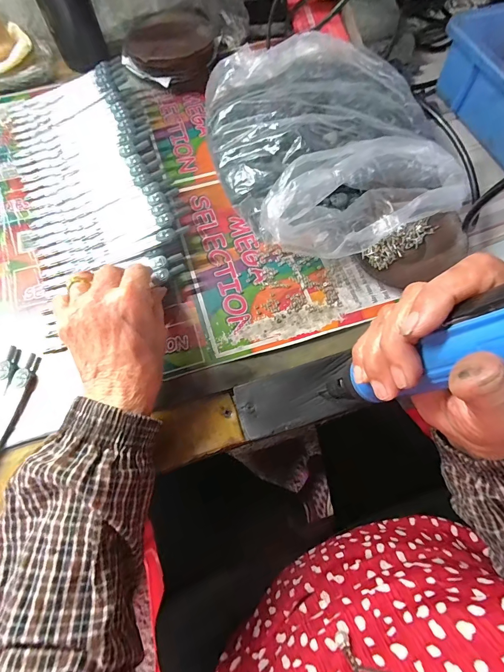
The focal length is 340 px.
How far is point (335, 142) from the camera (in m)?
0.33
